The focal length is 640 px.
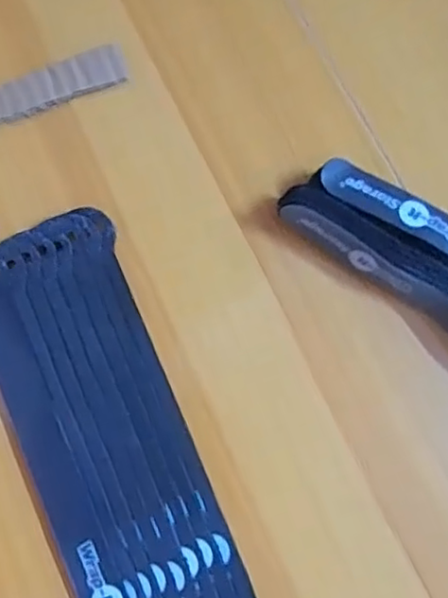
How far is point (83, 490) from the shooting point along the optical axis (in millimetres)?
280

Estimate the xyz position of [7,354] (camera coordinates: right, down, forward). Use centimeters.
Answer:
(-9.9, 2.5, 28.8)

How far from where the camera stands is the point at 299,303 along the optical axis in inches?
11.95

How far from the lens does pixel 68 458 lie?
283 millimetres

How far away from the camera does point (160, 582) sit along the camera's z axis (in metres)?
0.27

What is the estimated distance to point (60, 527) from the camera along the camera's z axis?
0.899 ft

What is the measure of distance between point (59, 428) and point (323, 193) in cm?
15.6

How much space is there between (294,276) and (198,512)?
0.11 meters

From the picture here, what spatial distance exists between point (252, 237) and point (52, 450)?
0.437 ft

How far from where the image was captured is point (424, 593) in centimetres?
28.0

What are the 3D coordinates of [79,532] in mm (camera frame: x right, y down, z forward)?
(-61, 97, 273)

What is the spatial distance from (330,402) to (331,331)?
3.2 cm

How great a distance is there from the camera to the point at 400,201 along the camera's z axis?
29.0cm

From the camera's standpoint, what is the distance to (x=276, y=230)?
0.31m

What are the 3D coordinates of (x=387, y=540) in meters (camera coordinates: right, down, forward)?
(0.067, 0.099, 0.285)

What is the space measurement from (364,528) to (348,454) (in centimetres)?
3.0

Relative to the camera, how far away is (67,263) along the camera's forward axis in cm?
29.2

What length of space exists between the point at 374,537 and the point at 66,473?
0.13m
